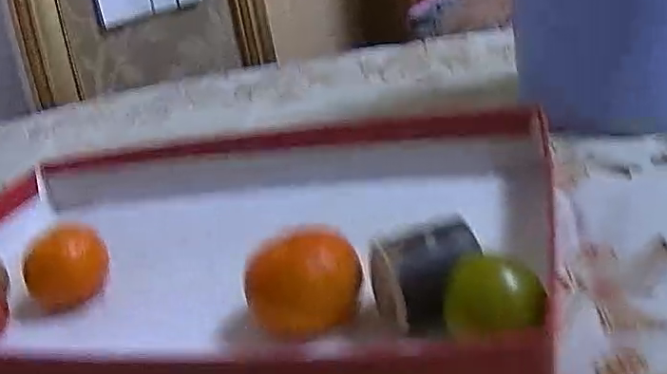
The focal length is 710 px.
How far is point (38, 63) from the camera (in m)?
0.89
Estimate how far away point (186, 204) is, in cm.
38.3
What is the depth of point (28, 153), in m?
0.56
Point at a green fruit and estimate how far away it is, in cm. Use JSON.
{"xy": [492, 292], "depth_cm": 22.0}
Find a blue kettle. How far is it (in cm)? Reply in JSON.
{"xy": [635, 1], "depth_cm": 37.2}
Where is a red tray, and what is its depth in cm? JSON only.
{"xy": [212, 202], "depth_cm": 38.1}
